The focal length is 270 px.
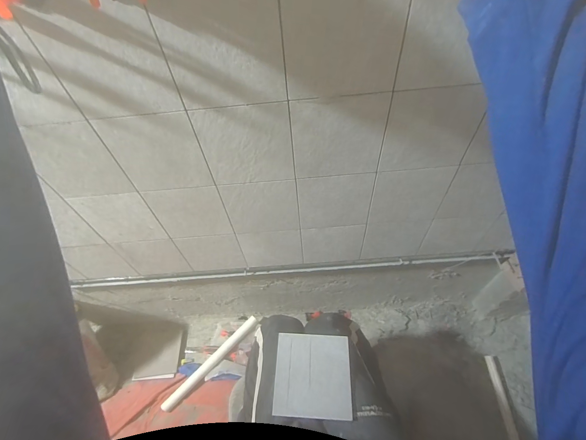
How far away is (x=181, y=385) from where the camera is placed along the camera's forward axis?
2.906 ft

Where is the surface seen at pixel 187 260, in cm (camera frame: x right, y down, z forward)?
(-27.0, 10.3, 70.1)

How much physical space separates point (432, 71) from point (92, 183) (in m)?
0.58

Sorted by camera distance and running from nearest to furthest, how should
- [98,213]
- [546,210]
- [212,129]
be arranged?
1. [546,210]
2. [212,129]
3. [98,213]

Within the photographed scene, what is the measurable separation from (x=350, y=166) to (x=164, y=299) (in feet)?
2.46

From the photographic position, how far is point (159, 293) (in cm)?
87.0

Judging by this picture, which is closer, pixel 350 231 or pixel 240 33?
pixel 240 33

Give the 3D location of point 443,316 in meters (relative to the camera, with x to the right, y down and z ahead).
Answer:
(0.534, 0.341, 0.972)

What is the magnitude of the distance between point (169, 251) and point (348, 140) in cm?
50.0

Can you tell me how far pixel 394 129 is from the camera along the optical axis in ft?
1.43

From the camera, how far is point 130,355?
1029 mm

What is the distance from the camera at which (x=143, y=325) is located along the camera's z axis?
1063 mm

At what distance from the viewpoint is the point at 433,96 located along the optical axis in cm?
39.2

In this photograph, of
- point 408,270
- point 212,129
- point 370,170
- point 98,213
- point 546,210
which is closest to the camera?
point 546,210

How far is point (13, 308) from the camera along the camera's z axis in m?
0.18

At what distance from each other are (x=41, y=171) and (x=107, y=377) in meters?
0.79

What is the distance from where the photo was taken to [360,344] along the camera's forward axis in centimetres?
63.9

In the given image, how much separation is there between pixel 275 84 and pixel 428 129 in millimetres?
252

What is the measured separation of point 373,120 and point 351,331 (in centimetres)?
46.8

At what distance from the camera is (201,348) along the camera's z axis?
3.251 ft

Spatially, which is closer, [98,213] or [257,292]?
[98,213]

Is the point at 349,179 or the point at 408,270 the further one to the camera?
the point at 408,270

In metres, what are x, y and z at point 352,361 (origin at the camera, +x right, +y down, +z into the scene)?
(0.123, 0.290, 0.564)
